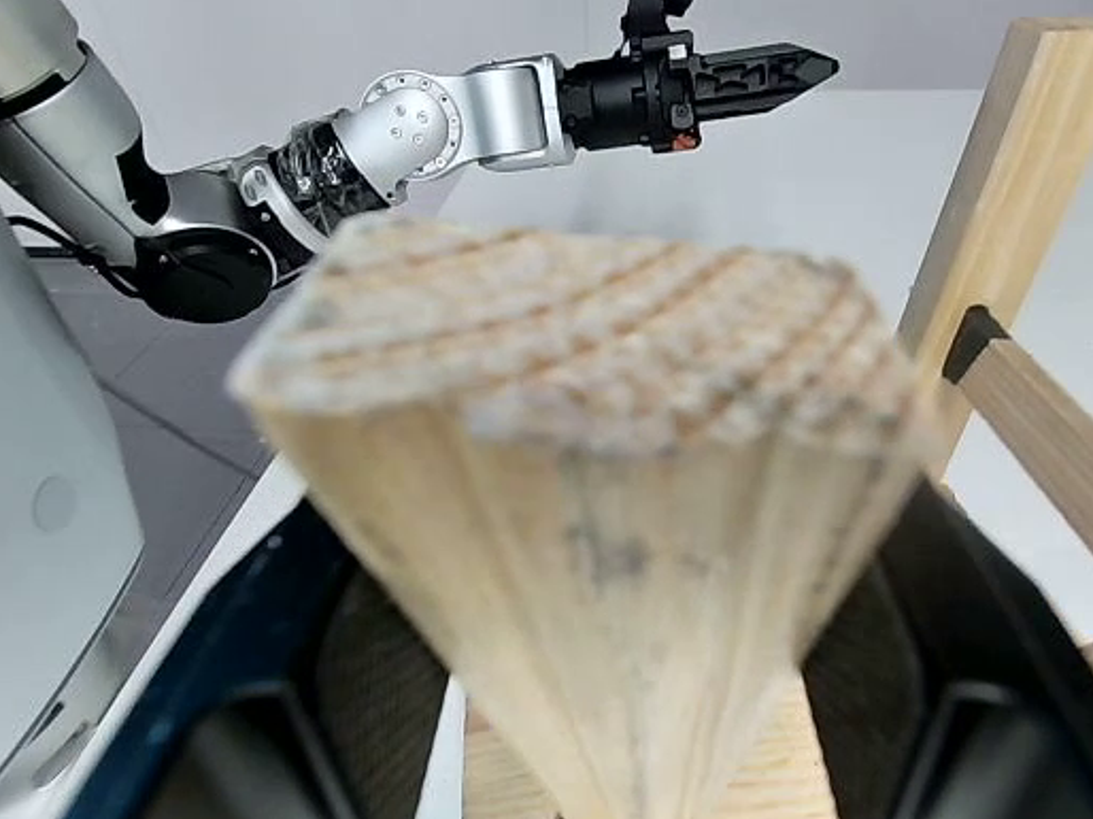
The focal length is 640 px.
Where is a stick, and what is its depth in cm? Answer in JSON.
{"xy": [619, 462], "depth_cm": 5.6}
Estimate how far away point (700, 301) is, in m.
0.07
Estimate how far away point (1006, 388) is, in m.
0.22
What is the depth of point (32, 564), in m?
0.23
